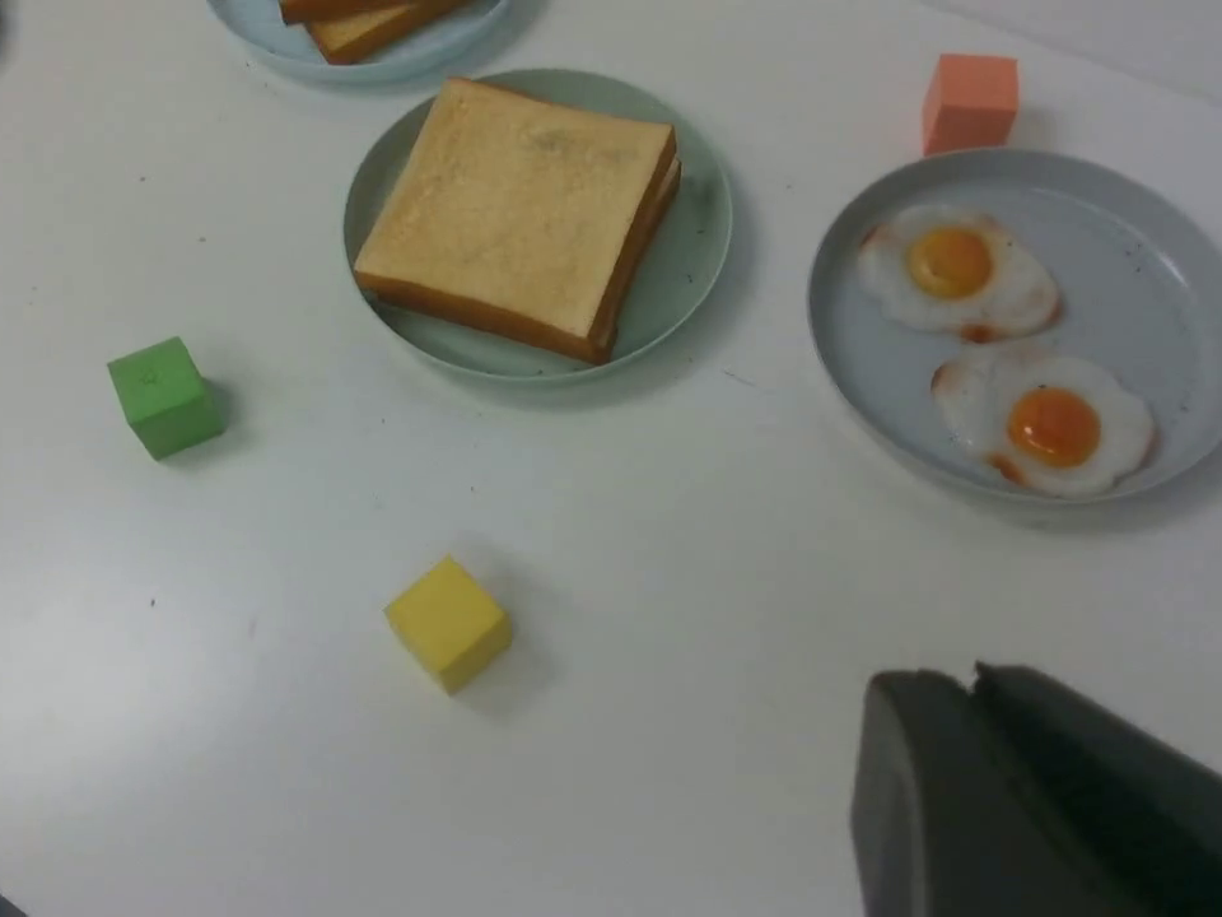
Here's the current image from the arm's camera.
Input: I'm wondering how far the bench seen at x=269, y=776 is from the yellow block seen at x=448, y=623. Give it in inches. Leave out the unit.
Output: 4.0
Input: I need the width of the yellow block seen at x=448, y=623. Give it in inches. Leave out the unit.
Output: 1.8
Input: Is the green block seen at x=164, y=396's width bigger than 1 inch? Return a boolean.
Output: True
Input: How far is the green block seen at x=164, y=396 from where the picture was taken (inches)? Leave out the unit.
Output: 20.3
